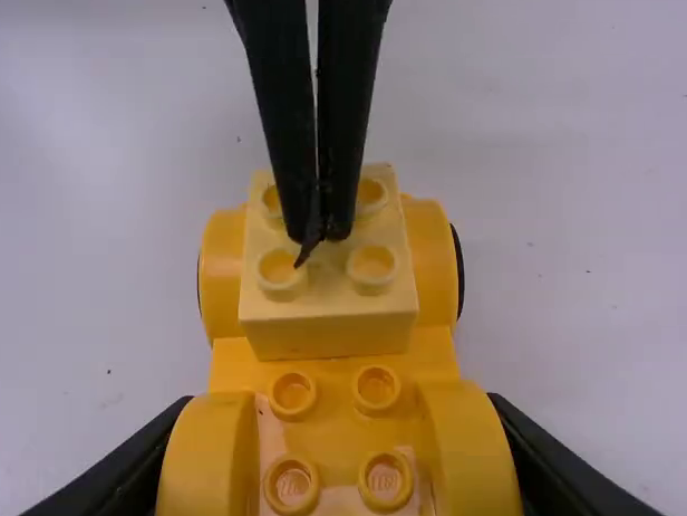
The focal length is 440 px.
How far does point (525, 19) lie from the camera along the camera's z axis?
0.219 m

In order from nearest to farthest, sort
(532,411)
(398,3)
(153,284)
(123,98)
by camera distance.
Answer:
(532,411), (153,284), (123,98), (398,3)

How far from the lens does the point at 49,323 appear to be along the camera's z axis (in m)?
0.120

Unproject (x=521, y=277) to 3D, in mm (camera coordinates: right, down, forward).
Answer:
(51, 6, 126)

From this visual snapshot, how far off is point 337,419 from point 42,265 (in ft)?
0.352

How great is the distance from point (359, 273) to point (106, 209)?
0.354 ft

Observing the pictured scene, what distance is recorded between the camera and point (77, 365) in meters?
0.112

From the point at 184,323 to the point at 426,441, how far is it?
2.91 inches

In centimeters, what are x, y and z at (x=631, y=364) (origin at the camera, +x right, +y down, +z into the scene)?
(7.3, 2.7, 11.0)

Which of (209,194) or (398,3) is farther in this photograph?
(398,3)

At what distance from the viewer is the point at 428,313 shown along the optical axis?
9.5 cm

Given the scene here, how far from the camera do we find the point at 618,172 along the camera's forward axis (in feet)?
0.498

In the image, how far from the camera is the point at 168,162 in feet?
0.523

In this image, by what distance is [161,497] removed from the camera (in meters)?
0.066

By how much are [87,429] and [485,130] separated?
0.159 meters

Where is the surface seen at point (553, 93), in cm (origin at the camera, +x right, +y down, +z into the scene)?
(8.7, -6.8, 18.0)

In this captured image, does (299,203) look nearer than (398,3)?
Yes

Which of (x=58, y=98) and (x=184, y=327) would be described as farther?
(x=58, y=98)

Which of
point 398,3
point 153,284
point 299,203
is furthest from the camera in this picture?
point 398,3

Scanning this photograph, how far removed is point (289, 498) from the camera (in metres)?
0.073

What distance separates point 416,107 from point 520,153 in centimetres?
4.5

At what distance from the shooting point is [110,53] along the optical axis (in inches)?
8.20

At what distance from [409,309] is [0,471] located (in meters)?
0.099
